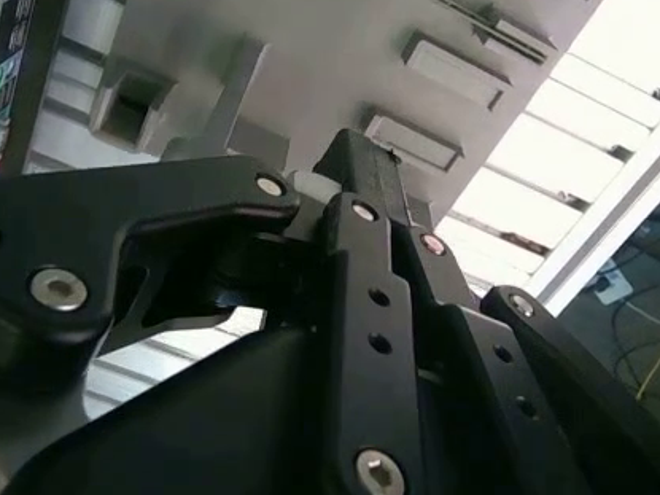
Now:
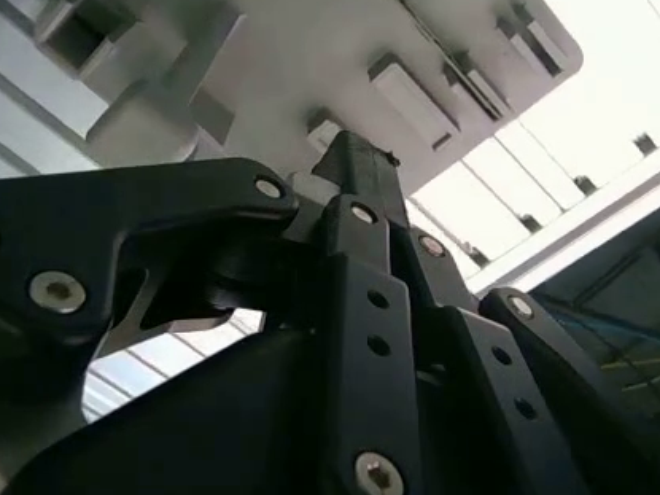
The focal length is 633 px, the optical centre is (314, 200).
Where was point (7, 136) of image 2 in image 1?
hidden
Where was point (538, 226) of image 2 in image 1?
[629, 154]
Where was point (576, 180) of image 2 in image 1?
[655, 94]
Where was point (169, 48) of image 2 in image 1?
[209, 98]
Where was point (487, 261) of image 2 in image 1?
[587, 205]
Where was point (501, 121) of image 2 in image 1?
[549, 62]
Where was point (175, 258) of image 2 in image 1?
on the gripper
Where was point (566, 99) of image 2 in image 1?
[617, 14]
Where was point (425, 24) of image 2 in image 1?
out of view
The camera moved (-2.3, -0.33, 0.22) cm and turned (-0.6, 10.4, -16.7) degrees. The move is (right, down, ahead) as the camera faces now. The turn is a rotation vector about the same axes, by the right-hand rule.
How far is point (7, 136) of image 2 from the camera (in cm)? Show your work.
Same point in image 1: hidden, so can't triangulate
Estimated depth ≈ 37.4 cm
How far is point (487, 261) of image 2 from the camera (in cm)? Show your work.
Same point in image 1: (587, 205)
Lens distortion: small
Without the rotation = (587, 205) rotated by (0.6, -10.4, 16.7) degrees = (450, 256)
Parallax in x = 450 - 487 = -37 px
Pixels from centre = 450 - 314 = 136 px
Depth = (focal length * move right - pixels from centre * move ahead) / parallax = (633 * (-2.3) - 136 * 0.22) / (-37) = (-1455.9 - 29.92) / (-37) = -1485.82 / (-37) = 40.2 cm
